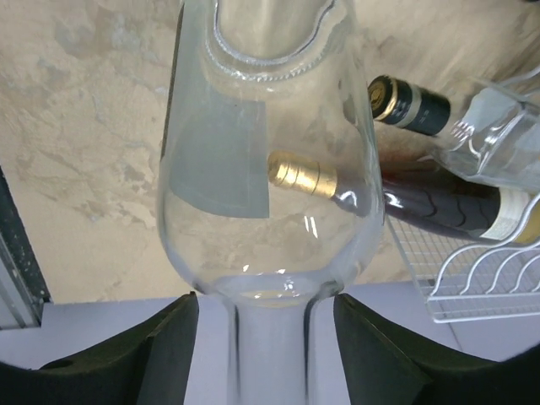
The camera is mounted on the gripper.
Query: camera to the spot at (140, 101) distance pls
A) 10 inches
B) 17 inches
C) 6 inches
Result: A)
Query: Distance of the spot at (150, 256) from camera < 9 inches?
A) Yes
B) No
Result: B)
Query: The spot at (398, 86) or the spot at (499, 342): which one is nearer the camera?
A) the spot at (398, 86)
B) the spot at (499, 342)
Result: A)
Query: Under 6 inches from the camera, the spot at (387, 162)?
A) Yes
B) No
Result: B)
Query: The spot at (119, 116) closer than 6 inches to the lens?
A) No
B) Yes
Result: A)
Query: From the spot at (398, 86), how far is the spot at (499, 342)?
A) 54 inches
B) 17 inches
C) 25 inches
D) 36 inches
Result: C)
